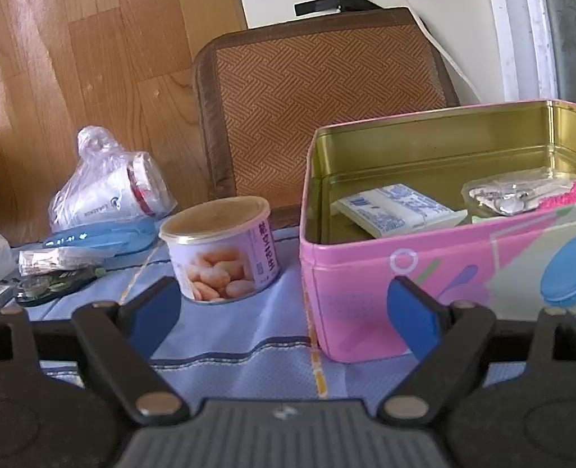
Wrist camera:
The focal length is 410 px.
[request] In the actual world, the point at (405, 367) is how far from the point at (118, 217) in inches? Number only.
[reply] 17.0
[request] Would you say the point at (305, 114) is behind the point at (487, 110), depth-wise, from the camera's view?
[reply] yes
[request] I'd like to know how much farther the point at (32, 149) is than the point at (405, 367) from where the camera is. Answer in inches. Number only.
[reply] 15.0
